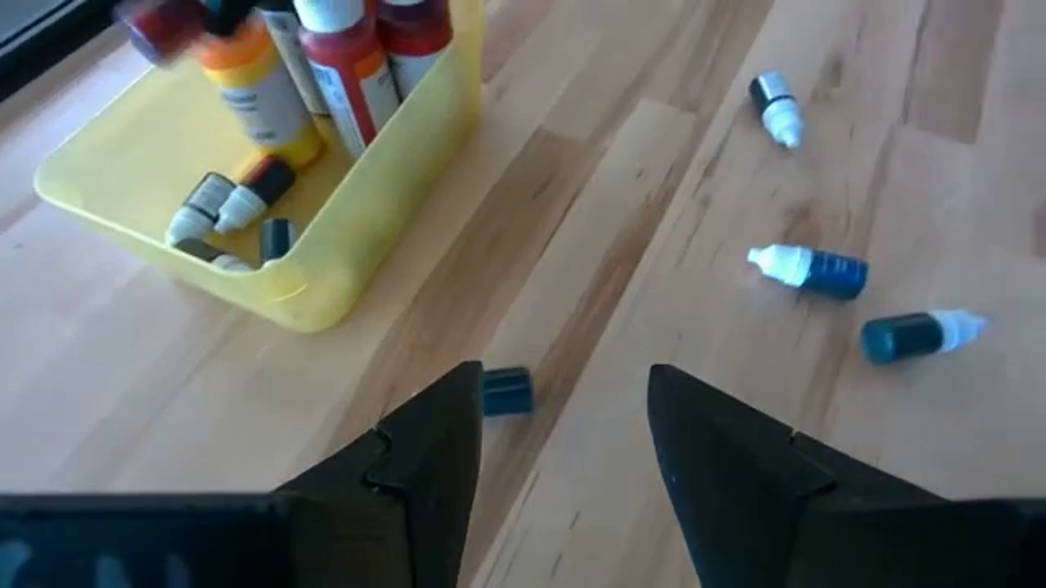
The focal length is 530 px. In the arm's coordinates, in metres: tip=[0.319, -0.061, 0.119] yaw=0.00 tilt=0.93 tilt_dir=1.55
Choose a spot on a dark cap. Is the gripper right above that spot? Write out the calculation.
Dark cap: pixel (270, 178)
Going straight down, the gripper lands at: (546, 512)
Gap right in the image ≈ -0.142 m
Gap up in the image ≈ 0.161 m
Image right, in the arm's axes = (cos(yaw), sin(yaw)) = (cos(0.00), sin(0.00)) = (1.000, 0.000)
Image up, in the arm's axes = (-sin(yaw), cos(yaw)) = (0.000, 1.000)
Move = gap right × image right + gap up × image up = -0.142 × (1.000, 0.000) + 0.161 × (0.000, 1.000) = (-0.142, 0.161) m
Goal = tip + move = (0.319, -0.061) + (-0.142, 0.161) = (0.177, 0.100) m
Distance to move = √((-0.142)² + 0.161²) = 0.215 m
Lined up (within 0.02 m)? 0.215 ≥ 0.02, so no
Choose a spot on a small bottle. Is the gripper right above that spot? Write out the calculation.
Small bottle: pixel (814, 270)
Going straight down, the gripper lands at: (546, 512)
Gap right in the image ≈ 0.122 m
Gap up in the image ≈ 0.097 m
Image right, in the arm's axes = (cos(yaw), sin(yaw)) = (cos(0.00), sin(0.00)) = (1.000, 0.000)
Image up, in the arm's axes = (-sin(yaw), cos(yaw)) = (0.000, 1.000)
Move = gap right × image right + gap up × image up = 0.122 × (1.000, 0.000) + 0.097 × (0.000, 1.000) = (0.122, 0.097) m
Goal = tip + move = (0.319, -0.061) + (0.122, 0.097) = (0.441, 0.036) m
Distance to move = √(0.122² + 0.097²) = 0.156 m
Lined up (within 0.02 m)? 0.156 ≥ 0.02, so no
